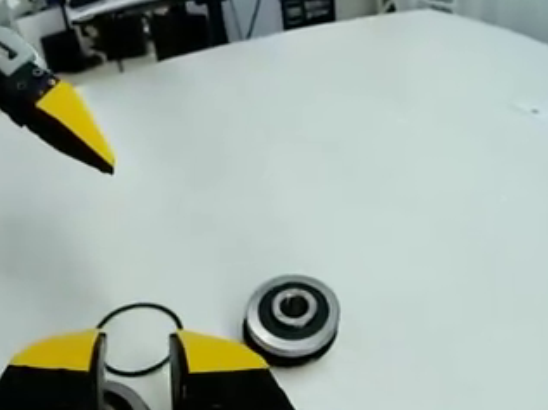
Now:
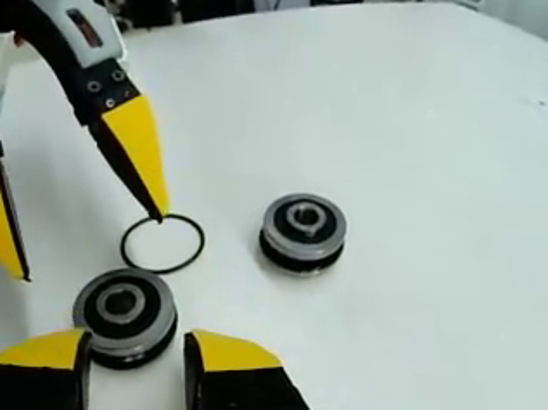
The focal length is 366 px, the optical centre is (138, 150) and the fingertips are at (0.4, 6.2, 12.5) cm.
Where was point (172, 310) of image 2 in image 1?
out of view
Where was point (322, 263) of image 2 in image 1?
[315, 356]
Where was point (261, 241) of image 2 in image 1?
[247, 334]
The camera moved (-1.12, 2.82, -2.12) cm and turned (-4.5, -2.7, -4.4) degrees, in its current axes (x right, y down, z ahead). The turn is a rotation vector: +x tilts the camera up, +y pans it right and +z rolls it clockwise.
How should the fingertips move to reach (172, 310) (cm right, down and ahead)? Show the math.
In image 1: out of view, so can't triangulate
Depth: about 13.3 cm
Right of the camera: about 1.3 cm
Down from the camera: about 6.2 cm
From the fingertips = (right, down, depth) - fingertips = (1.3, 6.2, 13.3) - (0.4, 6.2, 12.5) = (0.9, 0.0, 0.8) cm
Is that point where the fingertips would close? maybe
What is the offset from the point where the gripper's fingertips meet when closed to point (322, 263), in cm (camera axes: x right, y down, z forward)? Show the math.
In image 1: (315, 356)
Lens distortion: too large to triangulate
Depth: about 14.2 cm
Right of the camera: about 8.1 cm
Down from the camera: about 5.0 cm
From the fingertips = (right, down, depth) - fingertips = (8.1, 5.0, 14.2) - (0.4, 6.2, 12.5) = (7.7, -1.2, 1.7) cm
Is that point where the fingertips would close? no
